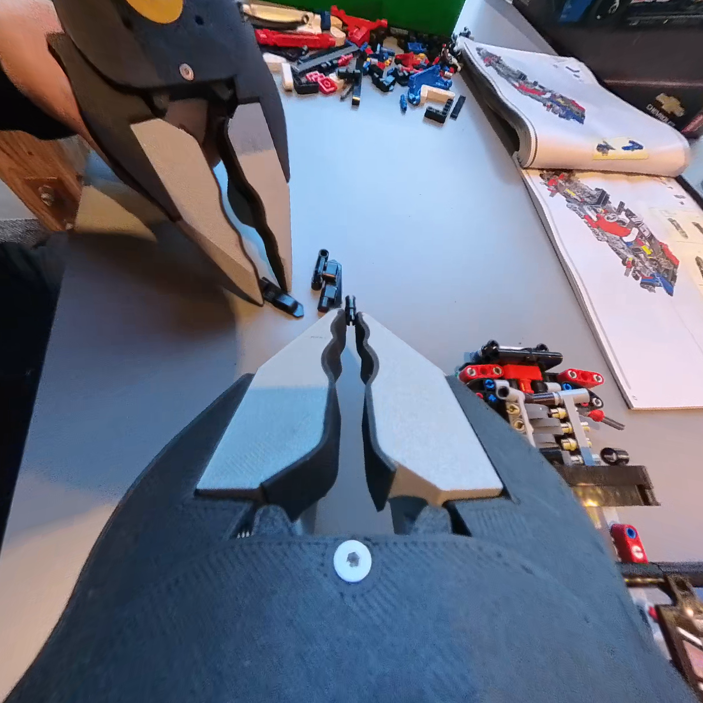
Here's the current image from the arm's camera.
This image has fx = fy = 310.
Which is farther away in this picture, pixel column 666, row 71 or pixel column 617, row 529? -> Pixel column 666, row 71, I'd say.
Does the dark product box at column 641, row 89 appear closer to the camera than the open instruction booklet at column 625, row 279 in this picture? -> nope
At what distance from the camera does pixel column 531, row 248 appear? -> About 26.9 cm from the camera.
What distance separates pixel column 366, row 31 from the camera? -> The depth is 37.0 cm.
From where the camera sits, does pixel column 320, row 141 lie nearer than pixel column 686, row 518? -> nope
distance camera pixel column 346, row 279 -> That's 22.5 cm.
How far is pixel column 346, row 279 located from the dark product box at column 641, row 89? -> Estimated: 51.9 cm.
